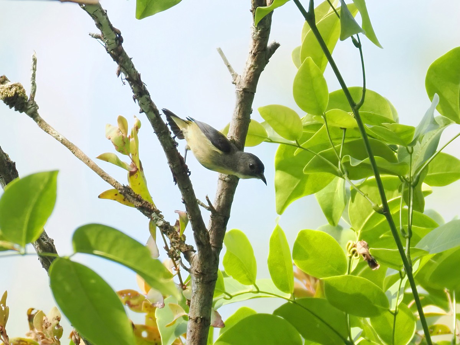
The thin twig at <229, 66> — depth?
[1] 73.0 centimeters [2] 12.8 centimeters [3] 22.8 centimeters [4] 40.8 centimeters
4
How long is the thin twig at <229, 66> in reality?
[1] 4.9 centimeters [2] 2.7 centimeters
2
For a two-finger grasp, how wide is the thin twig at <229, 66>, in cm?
0.3 centimeters.
